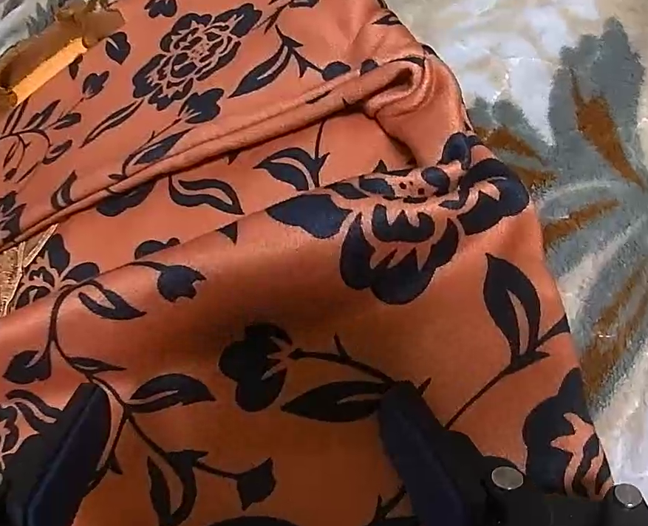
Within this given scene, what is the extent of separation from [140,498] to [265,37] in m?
0.194

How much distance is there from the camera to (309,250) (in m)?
0.123

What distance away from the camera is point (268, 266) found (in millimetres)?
125

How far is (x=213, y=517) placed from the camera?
112 millimetres

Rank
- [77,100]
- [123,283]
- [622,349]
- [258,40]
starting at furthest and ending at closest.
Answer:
1. [77,100]
2. [258,40]
3. [123,283]
4. [622,349]

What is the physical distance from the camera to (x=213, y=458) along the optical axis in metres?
0.122

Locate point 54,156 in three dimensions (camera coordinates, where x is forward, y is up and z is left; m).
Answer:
(0.214, 0.060, 0.147)

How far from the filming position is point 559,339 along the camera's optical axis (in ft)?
0.359

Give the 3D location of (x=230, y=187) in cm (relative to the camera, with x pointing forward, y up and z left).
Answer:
(16.9, 2.9, 3.5)

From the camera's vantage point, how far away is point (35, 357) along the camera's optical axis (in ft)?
0.449

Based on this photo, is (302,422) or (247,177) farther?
(247,177)

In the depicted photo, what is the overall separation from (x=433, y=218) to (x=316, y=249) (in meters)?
0.034

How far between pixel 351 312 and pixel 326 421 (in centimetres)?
3.2

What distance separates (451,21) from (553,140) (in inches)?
3.05

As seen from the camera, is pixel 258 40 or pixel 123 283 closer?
pixel 123 283

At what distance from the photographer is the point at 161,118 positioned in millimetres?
195

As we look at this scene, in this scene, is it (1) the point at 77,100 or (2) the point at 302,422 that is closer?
(2) the point at 302,422

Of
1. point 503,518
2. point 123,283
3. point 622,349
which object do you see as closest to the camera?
point 503,518

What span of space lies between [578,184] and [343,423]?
105 mm

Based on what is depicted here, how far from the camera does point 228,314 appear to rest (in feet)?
0.428

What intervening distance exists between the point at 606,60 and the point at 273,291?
0.512 ft

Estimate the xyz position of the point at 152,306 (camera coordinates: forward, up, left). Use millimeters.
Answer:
(129, -13, 51)

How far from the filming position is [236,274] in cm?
12.6
